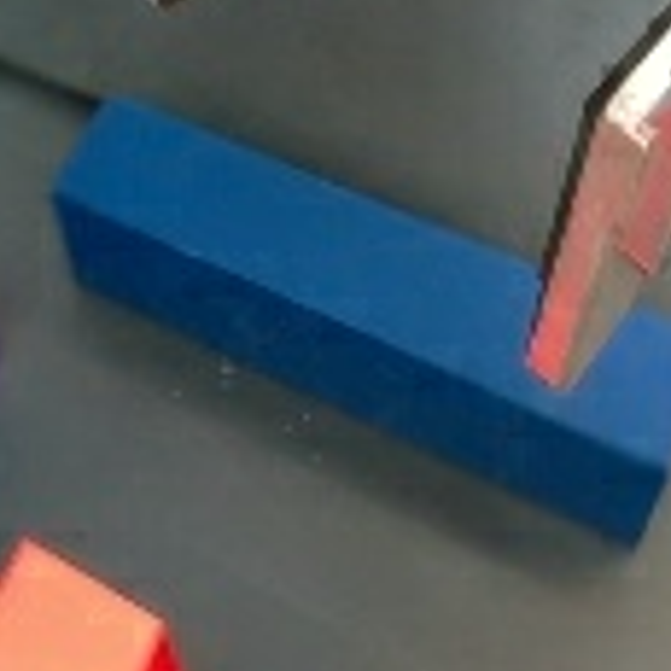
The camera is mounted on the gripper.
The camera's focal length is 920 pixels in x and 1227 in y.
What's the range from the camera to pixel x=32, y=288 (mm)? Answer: 322 mm
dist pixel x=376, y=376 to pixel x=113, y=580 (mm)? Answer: 91 mm
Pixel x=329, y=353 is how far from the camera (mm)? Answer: 282 mm
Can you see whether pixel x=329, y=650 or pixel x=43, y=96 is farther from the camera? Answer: pixel x=43, y=96
